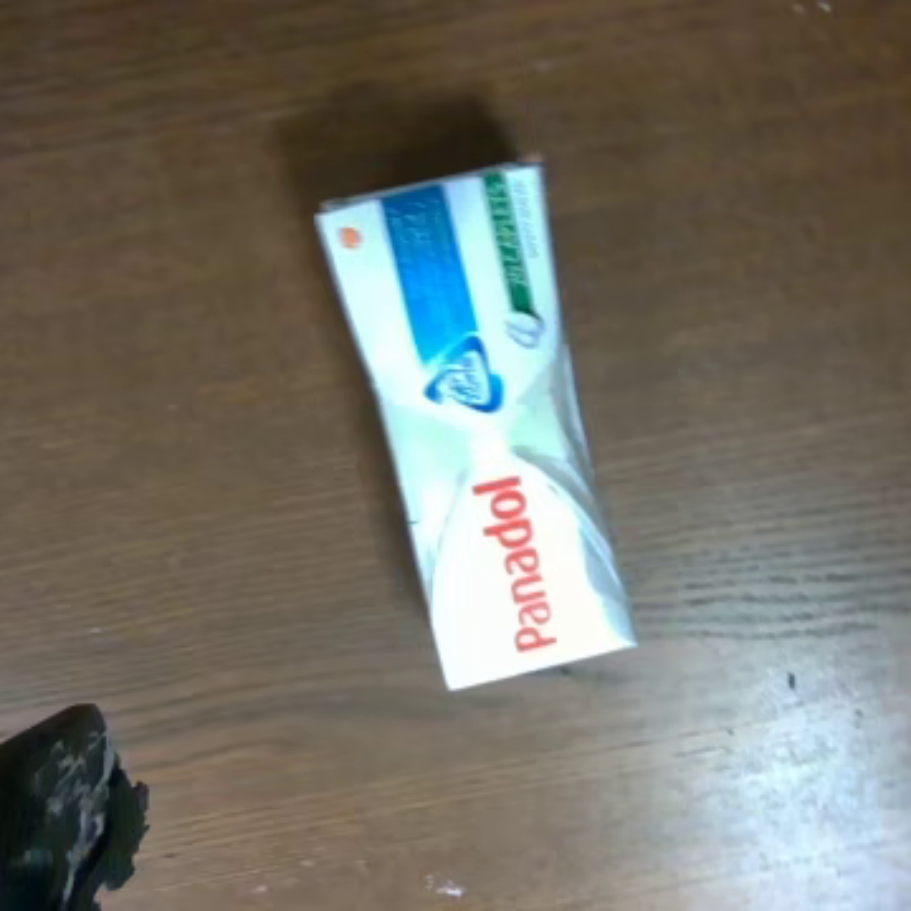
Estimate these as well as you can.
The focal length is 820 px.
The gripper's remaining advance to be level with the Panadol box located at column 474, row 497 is 98 mm.
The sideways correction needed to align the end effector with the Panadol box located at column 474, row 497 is 9 mm left.
